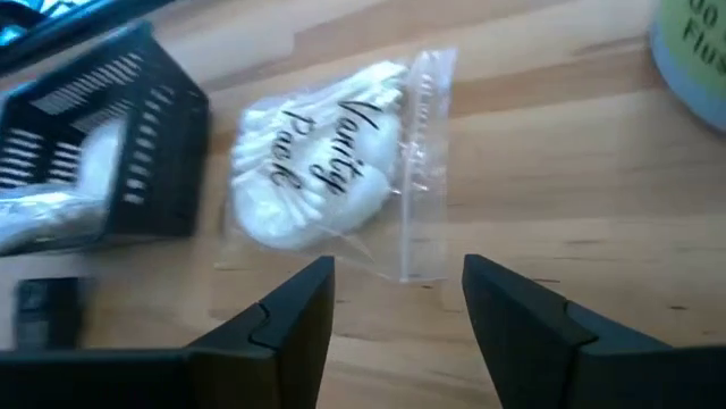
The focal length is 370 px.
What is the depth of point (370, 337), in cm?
13.7
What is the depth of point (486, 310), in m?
0.090
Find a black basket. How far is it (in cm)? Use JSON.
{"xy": [148, 209], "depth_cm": 17.0}
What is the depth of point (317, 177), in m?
0.138
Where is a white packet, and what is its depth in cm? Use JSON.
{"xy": [336, 194], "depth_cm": 13.4}
